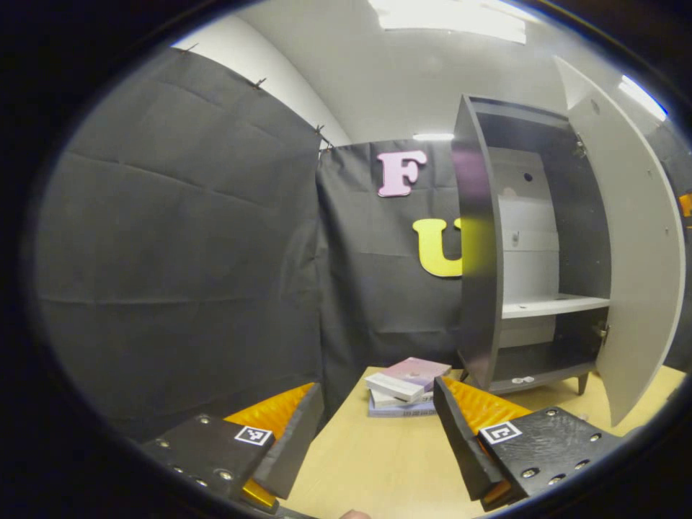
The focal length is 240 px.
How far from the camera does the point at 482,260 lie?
0.496 metres

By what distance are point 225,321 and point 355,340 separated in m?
0.623

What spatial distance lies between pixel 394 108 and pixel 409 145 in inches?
66.19

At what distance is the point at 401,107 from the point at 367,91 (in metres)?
0.492

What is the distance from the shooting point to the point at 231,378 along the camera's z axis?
60.6cm

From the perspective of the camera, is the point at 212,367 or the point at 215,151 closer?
the point at 212,367

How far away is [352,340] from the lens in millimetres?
1048

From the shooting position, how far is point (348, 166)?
50.53 inches

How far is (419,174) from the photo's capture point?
45.70 inches

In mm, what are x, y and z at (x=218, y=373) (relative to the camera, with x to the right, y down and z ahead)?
(-421, 402, 566)

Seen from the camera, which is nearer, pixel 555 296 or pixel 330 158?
pixel 555 296

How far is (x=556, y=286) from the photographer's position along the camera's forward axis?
1.878ft

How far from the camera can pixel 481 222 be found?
49.5 cm

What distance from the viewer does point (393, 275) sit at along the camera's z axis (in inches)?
41.55

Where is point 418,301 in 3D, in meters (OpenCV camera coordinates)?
(0.328, 0.220, 0.996)

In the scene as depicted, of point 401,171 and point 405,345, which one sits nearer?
point 405,345

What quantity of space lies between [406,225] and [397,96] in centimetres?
222.4

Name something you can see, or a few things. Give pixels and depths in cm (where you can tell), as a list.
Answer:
- table (380, 461)
- cabinet (531, 288): 60.4 cm
